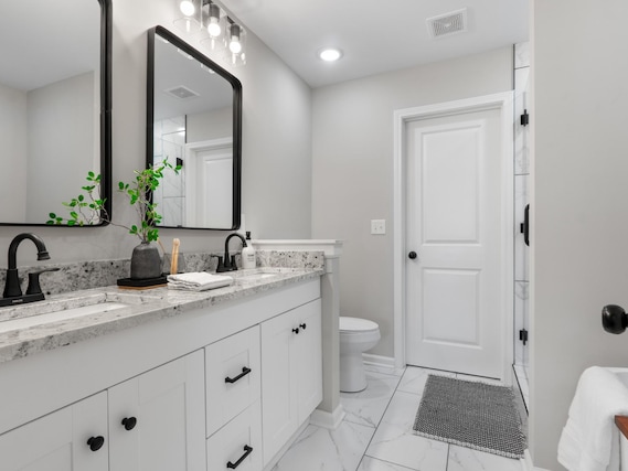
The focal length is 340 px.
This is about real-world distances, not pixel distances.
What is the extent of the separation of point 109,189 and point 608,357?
2039 mm

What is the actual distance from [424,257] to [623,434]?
6.04ft

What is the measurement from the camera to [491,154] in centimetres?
256

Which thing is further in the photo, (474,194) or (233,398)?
(474,194)

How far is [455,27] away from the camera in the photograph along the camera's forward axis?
221cm

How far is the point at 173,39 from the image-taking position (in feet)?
5.31

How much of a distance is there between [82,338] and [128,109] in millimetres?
1090

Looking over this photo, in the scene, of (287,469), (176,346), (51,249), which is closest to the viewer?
(176,346)

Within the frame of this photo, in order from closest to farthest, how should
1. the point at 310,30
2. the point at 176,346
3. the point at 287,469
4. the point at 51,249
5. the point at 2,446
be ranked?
the point at 2,446 → the point at 176,346 → the point at 51,249 → the point at 287,469 → the point at 310,30

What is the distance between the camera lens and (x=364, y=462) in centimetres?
161

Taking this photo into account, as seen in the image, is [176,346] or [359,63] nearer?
[176,346]

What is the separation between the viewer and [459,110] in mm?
2611

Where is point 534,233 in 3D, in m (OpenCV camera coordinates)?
(0.91, -0.01, 1.42)

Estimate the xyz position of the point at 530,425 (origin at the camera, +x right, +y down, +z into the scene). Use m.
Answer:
(0.93, 0.82, 1.49)

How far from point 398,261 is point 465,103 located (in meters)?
1.28

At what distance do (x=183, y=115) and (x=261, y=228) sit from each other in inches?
34.5

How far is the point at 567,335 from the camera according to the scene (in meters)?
1.38

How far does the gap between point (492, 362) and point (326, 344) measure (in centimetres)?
146

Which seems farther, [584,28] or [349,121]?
[349,121]

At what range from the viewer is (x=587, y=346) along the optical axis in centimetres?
135

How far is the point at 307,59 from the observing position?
101 inches

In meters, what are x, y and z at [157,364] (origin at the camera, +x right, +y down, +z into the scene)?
(-0.42, 0.34, 0.91)

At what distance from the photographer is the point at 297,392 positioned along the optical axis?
1.62 metres
